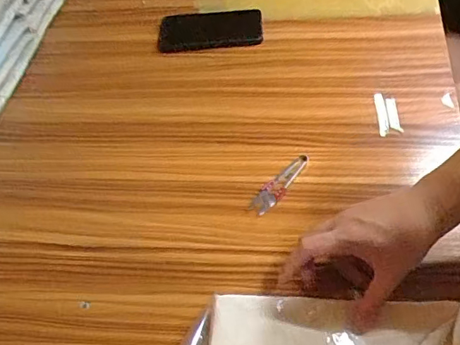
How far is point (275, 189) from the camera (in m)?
0.583
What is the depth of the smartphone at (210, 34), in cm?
76.6
